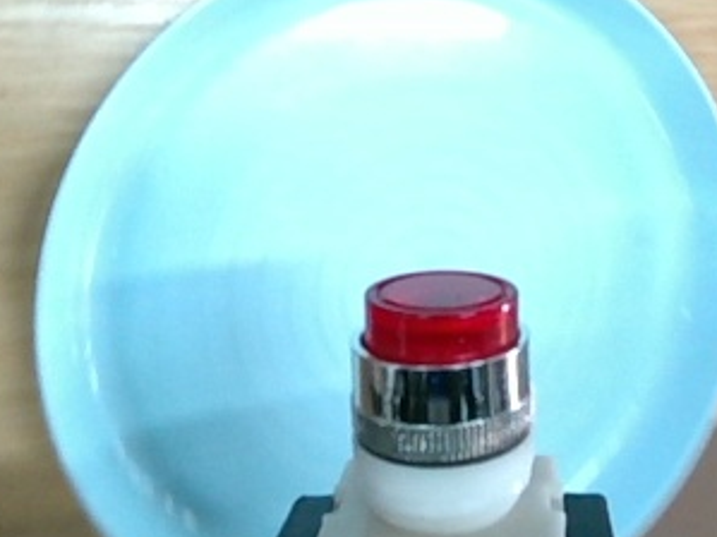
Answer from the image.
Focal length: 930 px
(1) The spot at (533, 63) is further than the red button at (444, 430) by how much? [cm] Digits only.
Solution: 11.1
(2) depth of the spot at (476, 161)
[cm] Digits only.
Solution: 25.1
(3) how far away is the spot at (689, 226) from the camera in this shot
[cm] Digits only.
Solution: 26.6
(4) How far is the spot at (8, 303) from where the picture was taken? [cm] Digits only.
Solution: 23.2
